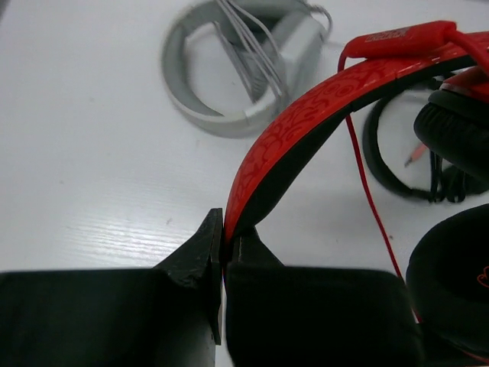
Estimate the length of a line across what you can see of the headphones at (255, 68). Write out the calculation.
Physical size ≈ 18.5 cm
Endpoints: (162, 68), (315, 68)
Size in pixels = 315 - 162 = 153 px
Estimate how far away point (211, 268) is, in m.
0.084
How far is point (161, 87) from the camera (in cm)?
40.3
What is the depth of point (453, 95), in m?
0.115
